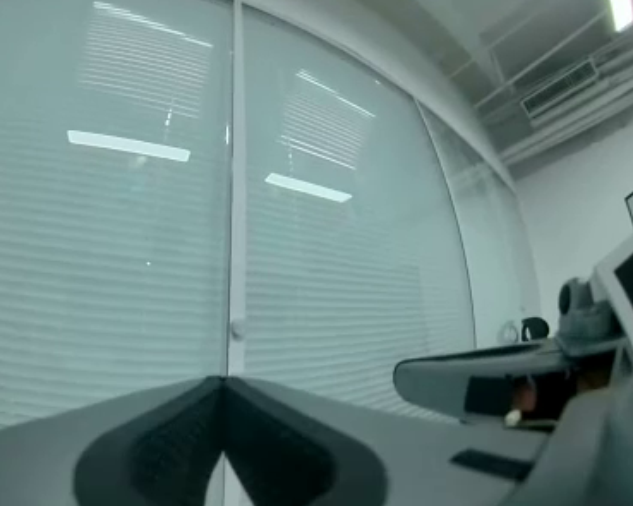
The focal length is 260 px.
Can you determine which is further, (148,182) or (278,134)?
(278,134)

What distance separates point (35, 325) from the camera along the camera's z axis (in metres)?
0.220

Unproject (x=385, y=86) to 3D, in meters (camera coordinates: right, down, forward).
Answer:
(0.351, -0.742, 1.112)

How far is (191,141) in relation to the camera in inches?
17.76

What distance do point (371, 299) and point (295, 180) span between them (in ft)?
1.135

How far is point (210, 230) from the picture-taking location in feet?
1.443

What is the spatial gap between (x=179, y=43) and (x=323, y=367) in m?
0.856

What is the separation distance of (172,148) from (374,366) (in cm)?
67.7

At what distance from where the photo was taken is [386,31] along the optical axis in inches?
58.20

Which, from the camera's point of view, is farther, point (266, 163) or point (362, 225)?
point (362, 225)

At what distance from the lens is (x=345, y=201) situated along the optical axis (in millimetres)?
695

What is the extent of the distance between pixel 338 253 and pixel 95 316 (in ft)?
1.714

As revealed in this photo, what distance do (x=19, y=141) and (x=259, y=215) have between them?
1.596 feet

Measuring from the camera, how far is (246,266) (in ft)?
1.540

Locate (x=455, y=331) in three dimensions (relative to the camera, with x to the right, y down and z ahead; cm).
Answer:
(52.3, 28.1, 95.4)

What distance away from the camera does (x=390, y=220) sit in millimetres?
808

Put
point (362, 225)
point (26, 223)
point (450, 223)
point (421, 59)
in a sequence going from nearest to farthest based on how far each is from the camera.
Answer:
point (26, 223)
point (362, 225)
point (450, 223)
point (421, 59)

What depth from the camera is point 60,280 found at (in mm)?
259

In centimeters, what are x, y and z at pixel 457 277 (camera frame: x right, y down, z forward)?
(56.0, 9.2, 104.2)

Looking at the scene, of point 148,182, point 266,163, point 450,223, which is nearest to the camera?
point 148,182

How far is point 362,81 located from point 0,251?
1.250 m

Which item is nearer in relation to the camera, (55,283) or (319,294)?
(55,283)

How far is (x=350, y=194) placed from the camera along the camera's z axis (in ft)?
2.352
